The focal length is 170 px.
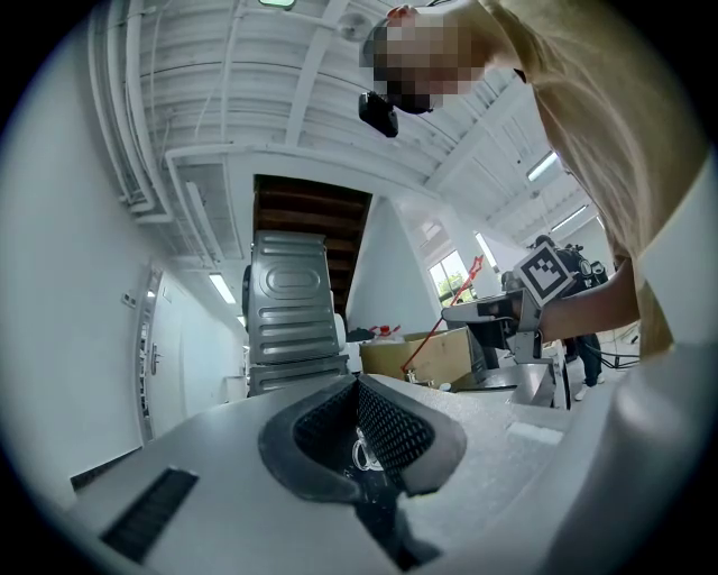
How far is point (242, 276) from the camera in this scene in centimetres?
248.4

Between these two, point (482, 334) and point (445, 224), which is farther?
point (445, 224)

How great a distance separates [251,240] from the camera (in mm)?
1846

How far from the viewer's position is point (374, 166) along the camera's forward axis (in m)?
1.559

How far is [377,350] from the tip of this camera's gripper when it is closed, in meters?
0.990

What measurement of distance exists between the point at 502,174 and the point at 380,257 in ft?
7.773

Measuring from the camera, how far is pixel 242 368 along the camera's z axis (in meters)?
3.673

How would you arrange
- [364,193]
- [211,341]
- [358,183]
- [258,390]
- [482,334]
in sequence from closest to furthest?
[482,334]
[258,390]
[358,183]
[364,193]
[211,341]

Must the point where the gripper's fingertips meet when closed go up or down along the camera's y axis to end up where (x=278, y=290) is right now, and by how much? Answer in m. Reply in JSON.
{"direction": "up", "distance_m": 0.047}

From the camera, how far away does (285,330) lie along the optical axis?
2.718 ft

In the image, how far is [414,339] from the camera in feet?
4.181

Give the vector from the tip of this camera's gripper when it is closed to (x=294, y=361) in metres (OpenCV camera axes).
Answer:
(-0.340, 0.312, 0.678)

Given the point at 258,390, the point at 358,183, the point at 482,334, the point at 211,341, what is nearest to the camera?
the point at 482,334

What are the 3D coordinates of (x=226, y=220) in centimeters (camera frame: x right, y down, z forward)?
(-159.6, -81.7, 162.6)

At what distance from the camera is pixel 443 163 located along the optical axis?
161.7 cm

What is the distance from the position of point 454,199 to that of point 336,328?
2.526 meters

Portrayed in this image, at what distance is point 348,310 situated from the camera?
8.973ft

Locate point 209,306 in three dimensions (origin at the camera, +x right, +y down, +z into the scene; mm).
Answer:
(-2995, 336, 2699)

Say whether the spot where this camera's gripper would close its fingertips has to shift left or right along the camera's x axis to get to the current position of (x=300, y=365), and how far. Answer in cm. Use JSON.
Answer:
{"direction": "left", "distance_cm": 31.3}

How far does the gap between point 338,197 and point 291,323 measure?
1.495 metres

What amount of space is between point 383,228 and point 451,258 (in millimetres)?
2720

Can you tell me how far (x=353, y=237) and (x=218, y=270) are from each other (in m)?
2.068

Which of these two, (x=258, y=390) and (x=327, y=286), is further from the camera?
(x=327, y=286)

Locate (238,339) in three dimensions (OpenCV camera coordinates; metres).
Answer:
(-3.382, 1.409, 4.013)

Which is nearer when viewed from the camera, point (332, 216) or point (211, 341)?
point (332, 216)

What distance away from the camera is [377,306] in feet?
6.575

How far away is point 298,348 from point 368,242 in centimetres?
165.6
